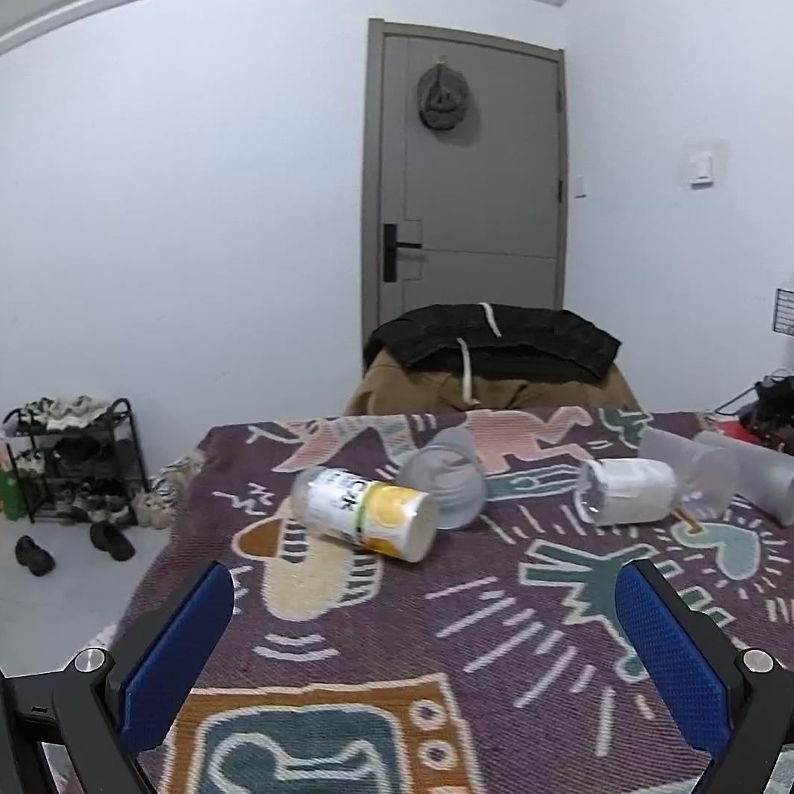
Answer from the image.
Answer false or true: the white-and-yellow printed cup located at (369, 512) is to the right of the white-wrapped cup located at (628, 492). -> false
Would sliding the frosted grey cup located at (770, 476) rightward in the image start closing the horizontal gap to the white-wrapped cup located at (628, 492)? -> no
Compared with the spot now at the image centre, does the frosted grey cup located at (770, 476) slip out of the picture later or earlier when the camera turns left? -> earlier
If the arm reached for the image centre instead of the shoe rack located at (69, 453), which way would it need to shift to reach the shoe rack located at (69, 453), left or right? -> left
